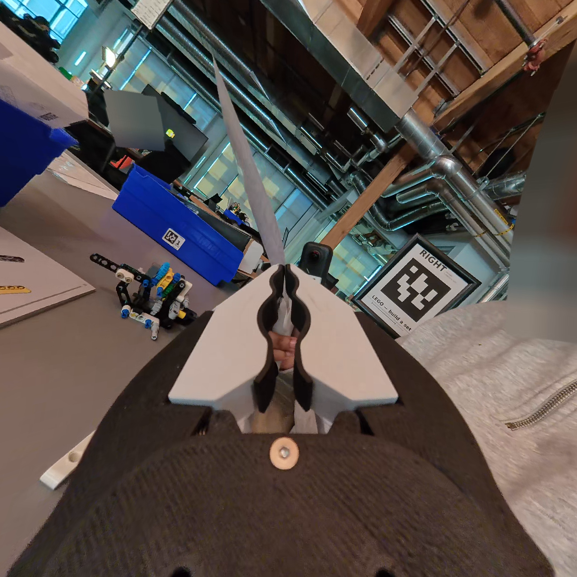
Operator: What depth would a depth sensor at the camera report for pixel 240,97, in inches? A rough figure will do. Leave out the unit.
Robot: 190
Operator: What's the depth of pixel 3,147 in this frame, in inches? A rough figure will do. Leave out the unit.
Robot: 8
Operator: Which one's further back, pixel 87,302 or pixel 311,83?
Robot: pixel 311,83
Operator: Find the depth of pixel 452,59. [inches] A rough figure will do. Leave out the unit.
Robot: 95
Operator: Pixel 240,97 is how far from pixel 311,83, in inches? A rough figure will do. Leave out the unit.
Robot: 72
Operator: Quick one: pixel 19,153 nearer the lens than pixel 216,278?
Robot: yep
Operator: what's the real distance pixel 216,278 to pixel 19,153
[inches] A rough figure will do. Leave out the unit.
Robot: 14
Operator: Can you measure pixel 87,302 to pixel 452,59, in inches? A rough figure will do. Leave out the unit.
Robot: 145
